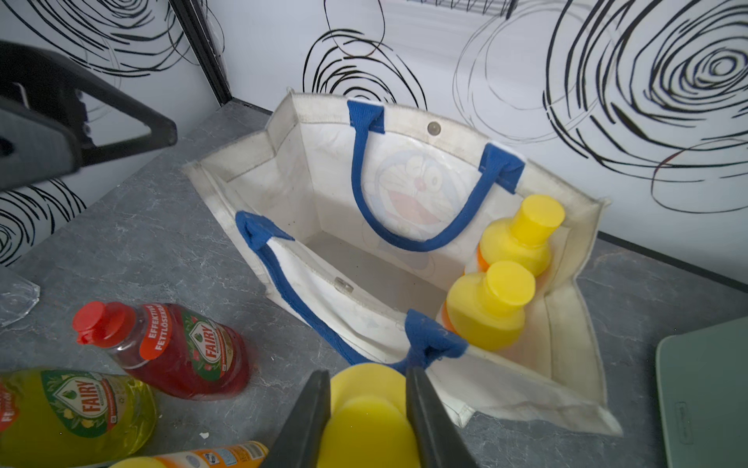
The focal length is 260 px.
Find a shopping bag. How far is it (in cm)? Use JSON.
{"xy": [354, 200], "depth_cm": 36.8}
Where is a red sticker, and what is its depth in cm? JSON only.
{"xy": [157, 338], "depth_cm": 22.0}
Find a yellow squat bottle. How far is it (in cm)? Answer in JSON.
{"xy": [512, 239], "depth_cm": 20.3}
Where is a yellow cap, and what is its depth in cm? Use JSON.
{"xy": [538, 218], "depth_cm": 18.1}
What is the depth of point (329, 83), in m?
0.57
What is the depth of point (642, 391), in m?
0.33
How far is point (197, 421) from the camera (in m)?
0.33
